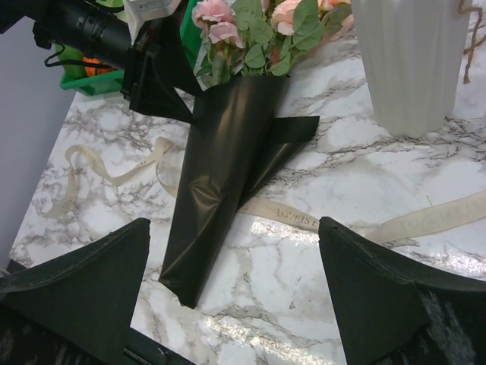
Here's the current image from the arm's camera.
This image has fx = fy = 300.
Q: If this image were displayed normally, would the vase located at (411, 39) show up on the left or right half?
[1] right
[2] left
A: [1] right
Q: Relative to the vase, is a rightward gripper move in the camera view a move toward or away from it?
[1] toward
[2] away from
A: [1] toward
